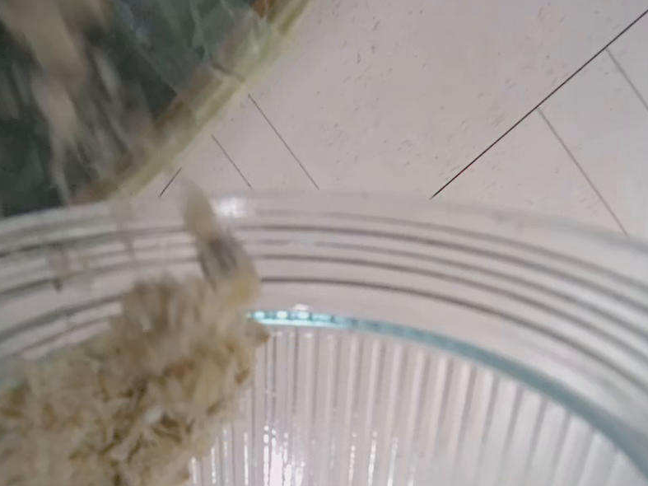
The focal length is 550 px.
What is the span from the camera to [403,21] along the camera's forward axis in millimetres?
355

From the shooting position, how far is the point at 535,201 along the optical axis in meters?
0.359

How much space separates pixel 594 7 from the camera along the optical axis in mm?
327

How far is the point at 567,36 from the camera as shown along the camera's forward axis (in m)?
0.333

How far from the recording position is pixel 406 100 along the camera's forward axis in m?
0.366
